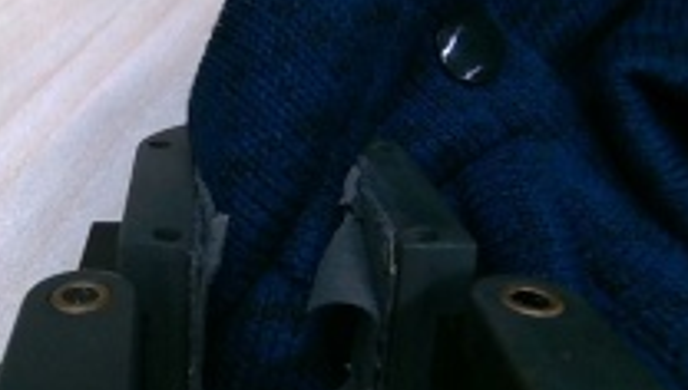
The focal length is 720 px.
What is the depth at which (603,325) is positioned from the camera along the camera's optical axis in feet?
0.240

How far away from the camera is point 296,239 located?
0.087m

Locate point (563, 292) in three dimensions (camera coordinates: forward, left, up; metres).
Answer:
(0.078, -0.021, -0.010)

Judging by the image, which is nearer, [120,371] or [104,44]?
[120,371]

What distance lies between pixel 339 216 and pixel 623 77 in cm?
4.7

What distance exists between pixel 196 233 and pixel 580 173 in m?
0.054

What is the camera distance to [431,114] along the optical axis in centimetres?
10.2

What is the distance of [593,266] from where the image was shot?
9.9cm

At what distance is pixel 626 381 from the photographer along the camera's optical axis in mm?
66

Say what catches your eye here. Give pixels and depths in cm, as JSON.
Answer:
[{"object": "small dark button", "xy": [468, 51], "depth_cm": 10.3}]

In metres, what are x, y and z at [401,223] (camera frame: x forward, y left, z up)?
(0.081, -0.006, -0.003)

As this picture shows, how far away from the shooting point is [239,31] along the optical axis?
0.282 ft

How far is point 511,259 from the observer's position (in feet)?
0.314

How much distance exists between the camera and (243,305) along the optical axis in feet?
0.276

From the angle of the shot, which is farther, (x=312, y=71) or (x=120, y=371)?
(x=312, y=71)

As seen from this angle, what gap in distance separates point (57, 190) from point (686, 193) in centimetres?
10.5

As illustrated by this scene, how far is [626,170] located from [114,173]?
0.089 meters

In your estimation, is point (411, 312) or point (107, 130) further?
point (107, 130)
